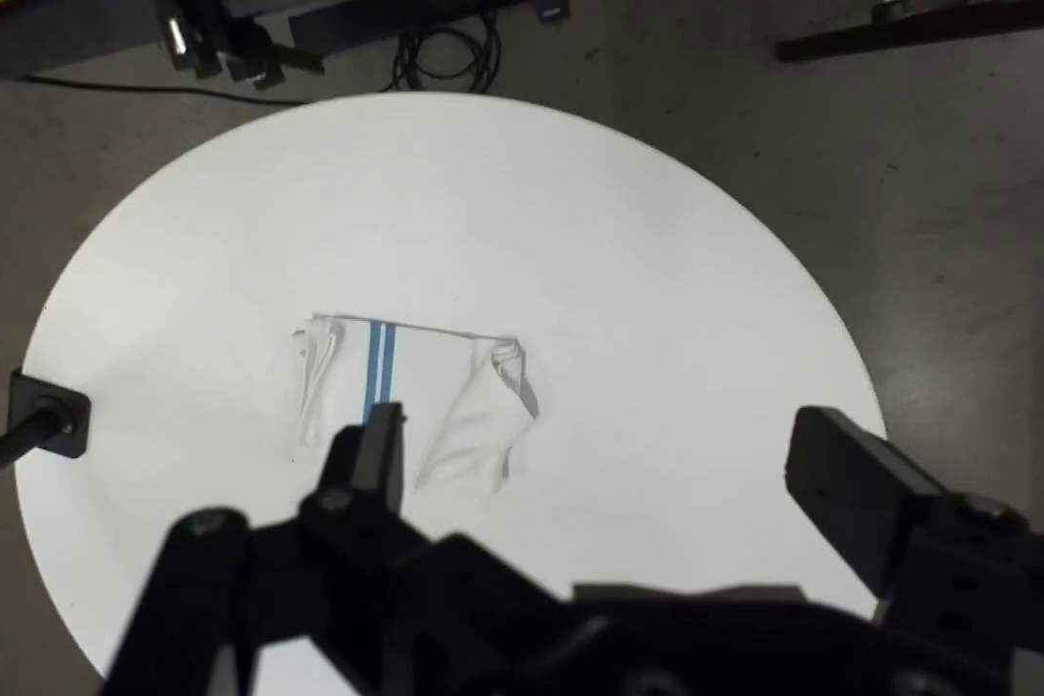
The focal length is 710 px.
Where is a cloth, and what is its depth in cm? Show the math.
Location: (375, 361)
Edges: (299, 392), (530, 422)
Span in the image = √((530 - 299)² + (422 - 392)²) = 233 px
True span ≈ 22.4 cm
Depth = focal length × true span / span in the image = 710 × 22.4 / 233 = 68.3 cm
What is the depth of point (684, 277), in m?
0.609
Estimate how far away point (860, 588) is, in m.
0.698
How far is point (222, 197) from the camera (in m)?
0.641
